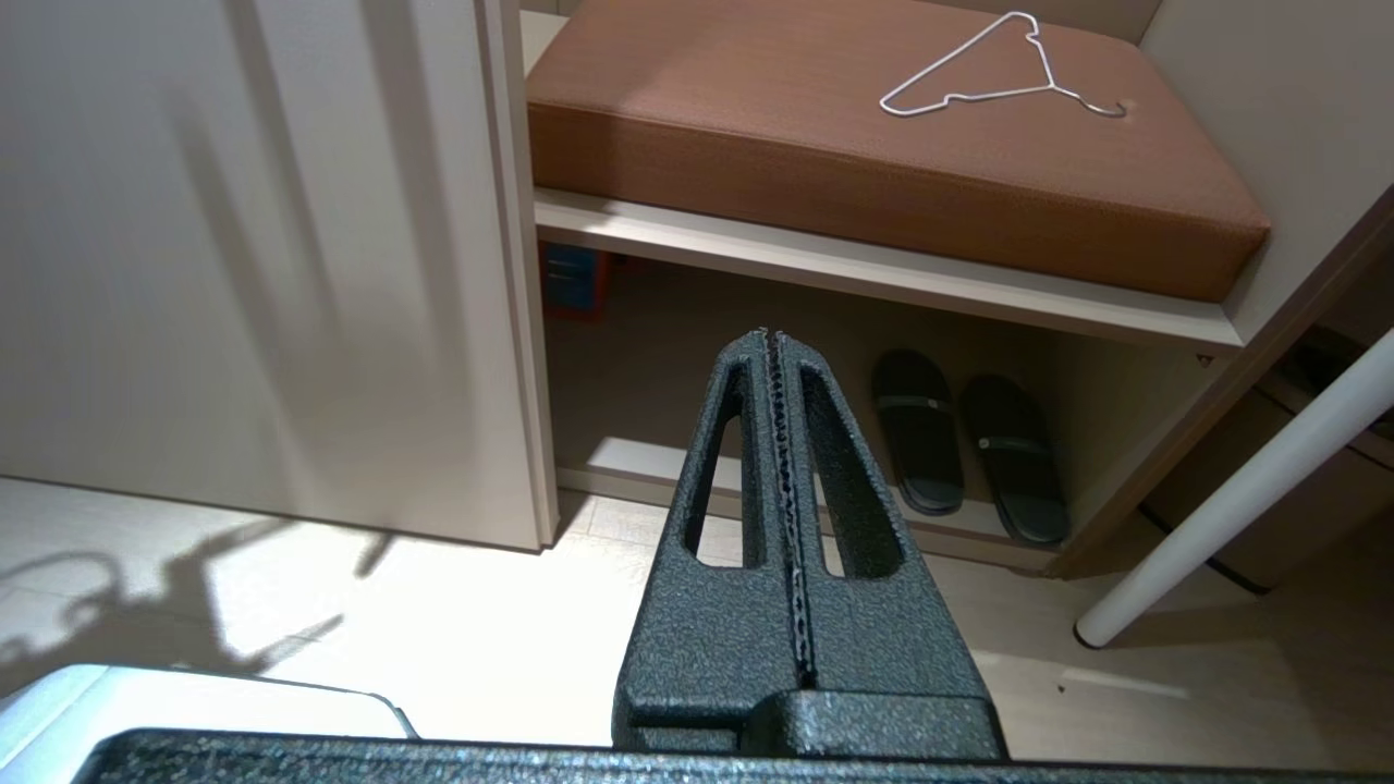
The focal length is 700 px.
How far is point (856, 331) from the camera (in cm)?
109.8
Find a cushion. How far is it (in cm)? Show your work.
Pixel: (704, 112)
Opposite edges: (539, 60), (1242, 182)
Apparent size = √((1242 - 539)² + (182 - 60)²) = 714 px
Real size ≈ 65.6 cm
Depth = focal length × real size / apparent size = 700 × 65.6 / 714 = 64.3 cm
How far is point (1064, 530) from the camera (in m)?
0.858
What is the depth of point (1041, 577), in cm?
92.7
